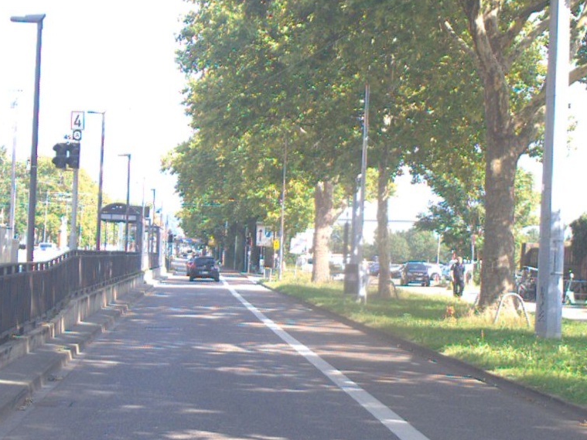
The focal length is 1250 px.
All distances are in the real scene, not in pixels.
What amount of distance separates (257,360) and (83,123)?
11517 mm

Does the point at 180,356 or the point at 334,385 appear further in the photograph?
the point at 180,356

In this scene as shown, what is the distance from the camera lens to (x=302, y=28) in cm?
3283

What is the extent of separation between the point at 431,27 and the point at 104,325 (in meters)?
11.6

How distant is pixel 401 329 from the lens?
23.4 metres

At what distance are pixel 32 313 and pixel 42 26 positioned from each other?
4401mm

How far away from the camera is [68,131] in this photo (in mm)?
27408

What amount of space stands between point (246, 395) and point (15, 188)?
16.3 ft

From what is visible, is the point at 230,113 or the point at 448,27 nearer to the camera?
the point at 448,27

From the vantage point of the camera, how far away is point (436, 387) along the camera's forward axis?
560 inches

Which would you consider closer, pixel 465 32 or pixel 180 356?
pixel 180 356

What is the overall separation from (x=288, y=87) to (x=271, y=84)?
227 centimetres

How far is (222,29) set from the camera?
42.3 metres

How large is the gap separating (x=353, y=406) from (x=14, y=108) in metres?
6.48

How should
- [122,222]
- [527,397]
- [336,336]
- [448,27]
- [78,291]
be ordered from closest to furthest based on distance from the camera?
1. [527,397]
2. [336,336]
3. [78,291]
4. [448,27]
5. [122,222]

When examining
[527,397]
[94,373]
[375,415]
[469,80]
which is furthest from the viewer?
[469,80]

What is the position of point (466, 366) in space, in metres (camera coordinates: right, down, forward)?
(2.36, 1.91, 17.18)

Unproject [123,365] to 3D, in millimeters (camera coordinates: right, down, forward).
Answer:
(-2220, 1804, 16170)

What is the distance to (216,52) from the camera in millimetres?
41393

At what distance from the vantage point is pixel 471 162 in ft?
159

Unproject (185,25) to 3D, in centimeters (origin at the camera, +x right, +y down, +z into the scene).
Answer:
(-378, -651, 4381)

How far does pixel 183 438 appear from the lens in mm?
9943

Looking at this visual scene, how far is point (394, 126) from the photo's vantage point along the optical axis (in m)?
47.9
